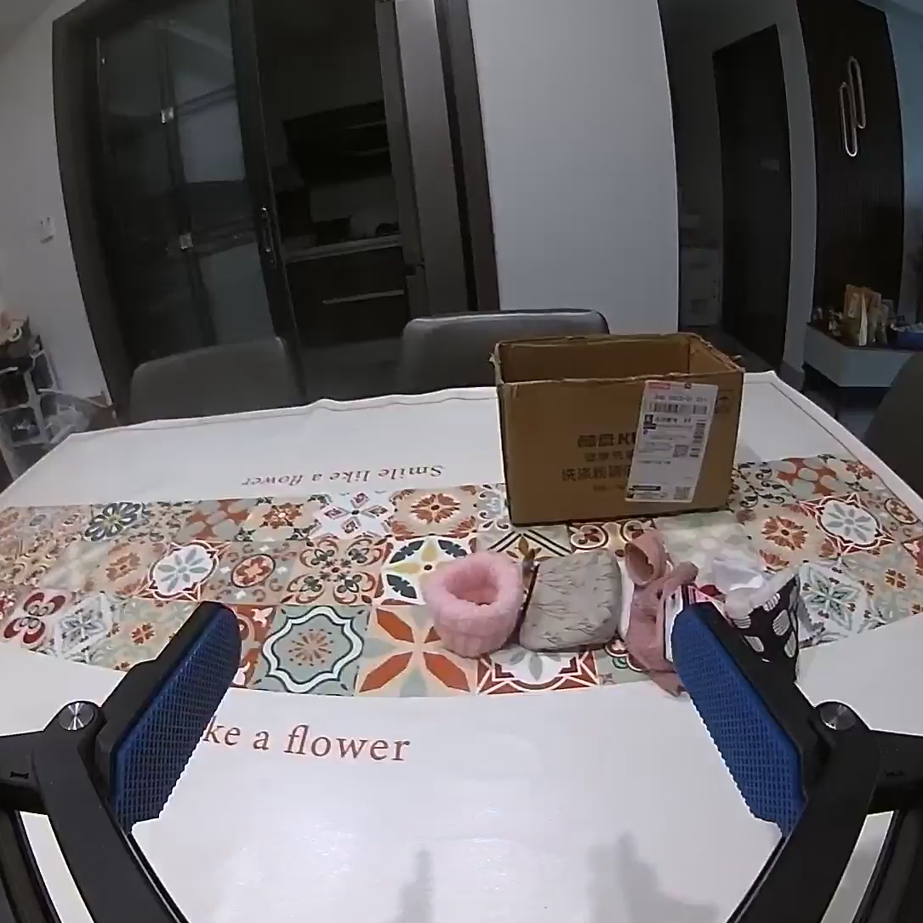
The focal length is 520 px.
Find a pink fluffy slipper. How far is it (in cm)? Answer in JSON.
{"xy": [473, 595], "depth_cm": 40.3}
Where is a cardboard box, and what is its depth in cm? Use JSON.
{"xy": [568, 395], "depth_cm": 44.7}
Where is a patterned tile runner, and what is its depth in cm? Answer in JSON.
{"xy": [322, 576], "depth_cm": 48.1}
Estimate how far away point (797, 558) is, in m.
0.417
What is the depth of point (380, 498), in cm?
59.3
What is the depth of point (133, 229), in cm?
156.6
